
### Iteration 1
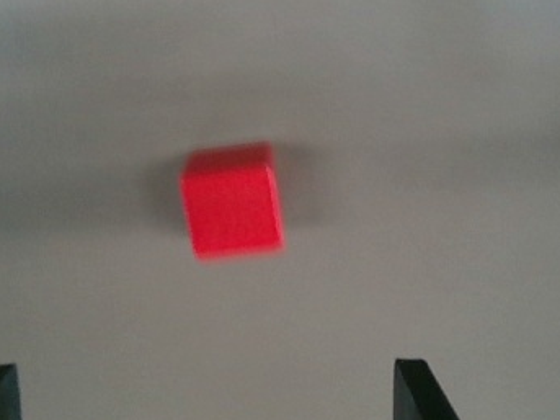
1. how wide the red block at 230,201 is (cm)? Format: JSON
{"answer_cm": 5.0}

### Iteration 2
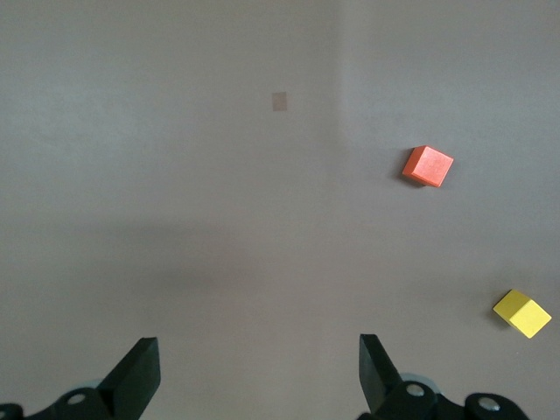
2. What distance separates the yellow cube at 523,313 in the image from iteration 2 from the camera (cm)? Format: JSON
{"answer_cm": 54.6}
